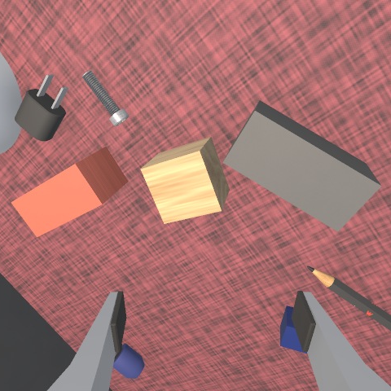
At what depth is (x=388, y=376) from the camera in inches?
10.36

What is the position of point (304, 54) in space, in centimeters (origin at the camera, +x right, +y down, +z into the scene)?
(6.1, -7.9, 18.6)

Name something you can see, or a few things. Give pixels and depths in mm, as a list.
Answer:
- bolt [105,100]: 215 mm
- plug [41,112]: 221 mm
- block [186,181]: 198 mm
- pencil [382,317]: 232 mm

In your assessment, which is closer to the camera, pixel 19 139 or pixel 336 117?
pixel 336 117

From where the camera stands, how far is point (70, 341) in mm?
346

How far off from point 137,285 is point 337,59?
22.8 cm

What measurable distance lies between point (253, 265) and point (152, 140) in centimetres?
12.0

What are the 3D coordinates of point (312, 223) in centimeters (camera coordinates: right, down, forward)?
(8.0, 1.9, 22.6)

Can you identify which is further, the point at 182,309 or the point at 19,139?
the point at 182,309

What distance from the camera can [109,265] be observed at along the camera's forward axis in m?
0.288

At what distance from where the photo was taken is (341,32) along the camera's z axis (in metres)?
0.178

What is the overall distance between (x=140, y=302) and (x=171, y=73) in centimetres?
19.9

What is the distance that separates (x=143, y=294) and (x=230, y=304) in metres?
0.078

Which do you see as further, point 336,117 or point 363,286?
point 363,286

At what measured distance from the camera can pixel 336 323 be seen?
0.255m

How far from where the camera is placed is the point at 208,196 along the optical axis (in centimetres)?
19.9

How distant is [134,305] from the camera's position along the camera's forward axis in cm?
30.0

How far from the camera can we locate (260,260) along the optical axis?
248 mm
